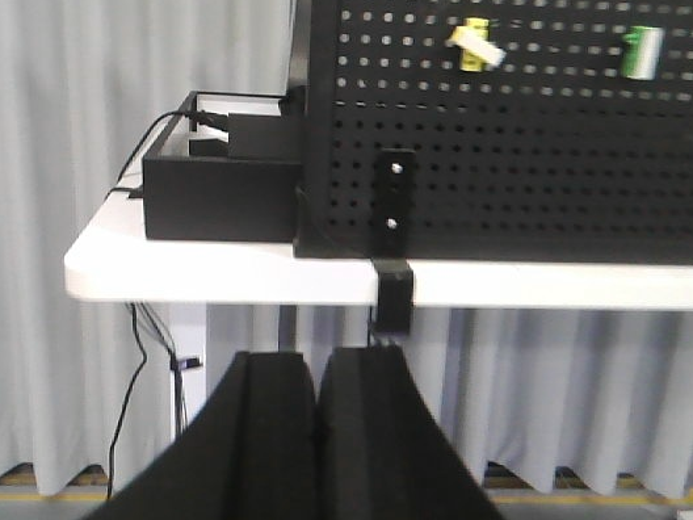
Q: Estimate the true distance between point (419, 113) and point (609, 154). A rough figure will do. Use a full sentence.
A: distance from point (419, 113) to point (609, 154) is roughly 16 cm
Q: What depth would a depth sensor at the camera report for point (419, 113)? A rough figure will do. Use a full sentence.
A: The camera's distance to point (419, 113) comes out to 49 cm.
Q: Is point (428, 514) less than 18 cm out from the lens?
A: yep
